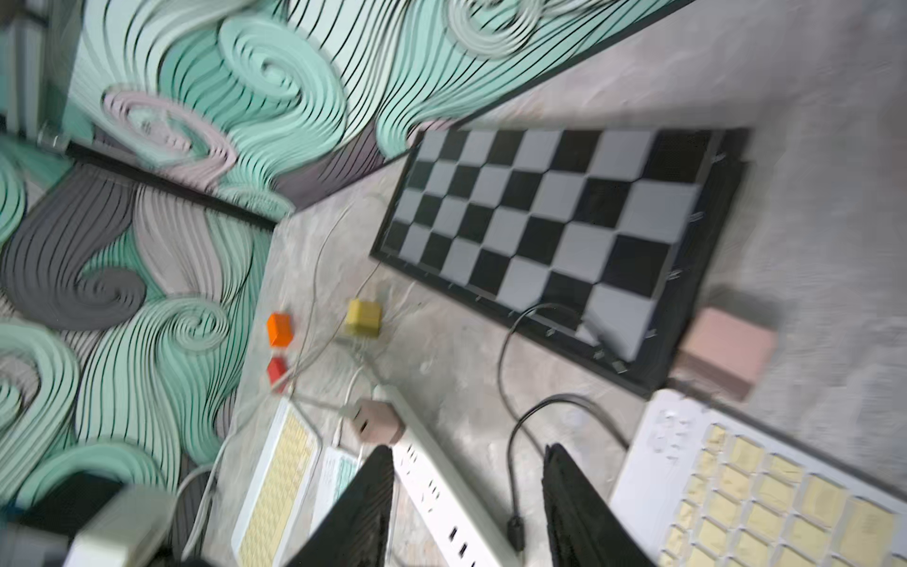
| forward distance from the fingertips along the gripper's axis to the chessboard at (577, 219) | 19cm |
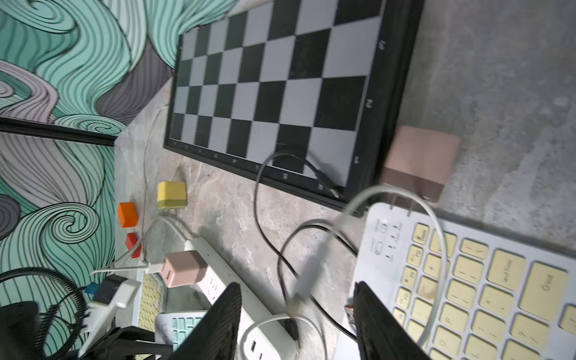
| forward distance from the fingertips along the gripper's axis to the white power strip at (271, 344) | 5cm |
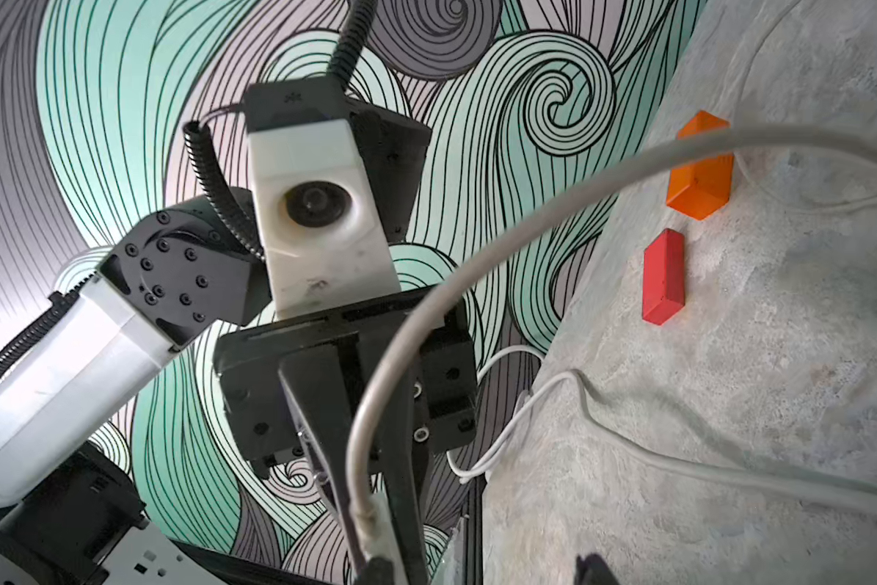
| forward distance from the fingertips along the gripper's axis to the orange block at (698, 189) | 24cm |
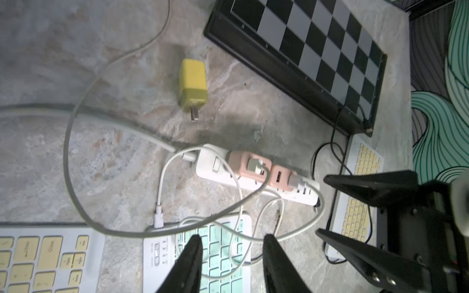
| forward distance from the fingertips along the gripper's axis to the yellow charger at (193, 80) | 13cm |
